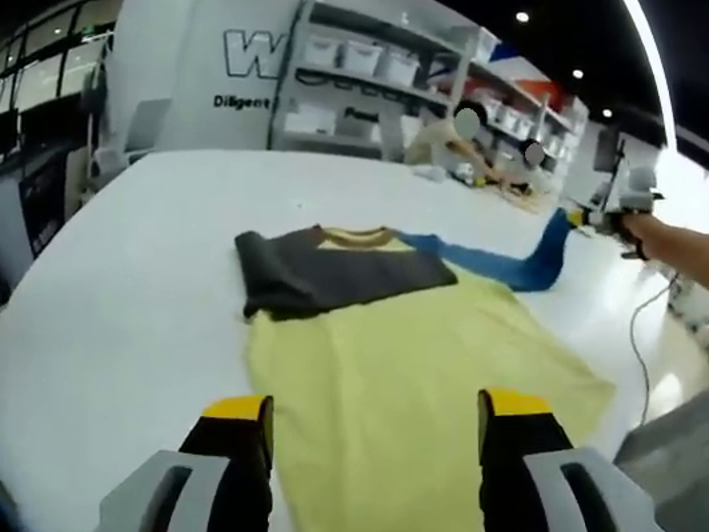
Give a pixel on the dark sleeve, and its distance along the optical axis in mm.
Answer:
(305, 267), 340 mm

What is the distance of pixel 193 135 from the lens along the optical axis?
2.030 m

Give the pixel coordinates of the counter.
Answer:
[105, 280]

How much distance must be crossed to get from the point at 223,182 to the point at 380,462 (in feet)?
2.024

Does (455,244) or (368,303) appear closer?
(368,303)

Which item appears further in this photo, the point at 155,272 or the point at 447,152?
the point at 447,152

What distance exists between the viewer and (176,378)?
18.1 cm

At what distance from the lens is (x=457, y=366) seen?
0.812 feet

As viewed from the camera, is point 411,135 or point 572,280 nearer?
point 572,280

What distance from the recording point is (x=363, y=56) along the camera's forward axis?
5.659 ft

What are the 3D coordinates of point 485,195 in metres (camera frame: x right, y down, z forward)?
(0.540, -0.296, 1.062)

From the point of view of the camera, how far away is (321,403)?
0.193 meters

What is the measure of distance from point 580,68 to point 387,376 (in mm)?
5182

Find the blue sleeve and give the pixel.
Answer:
(512, 262)

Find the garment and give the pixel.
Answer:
[385, 347]

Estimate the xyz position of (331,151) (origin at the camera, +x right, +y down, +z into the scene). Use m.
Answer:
(-0.236, -1.088, 2.544)

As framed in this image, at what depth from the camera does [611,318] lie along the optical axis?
0.381 meters

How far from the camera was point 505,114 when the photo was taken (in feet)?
8.255

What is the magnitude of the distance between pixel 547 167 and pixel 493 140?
1.378 meters

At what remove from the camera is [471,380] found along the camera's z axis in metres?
0.232

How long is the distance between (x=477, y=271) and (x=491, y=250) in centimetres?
13.8
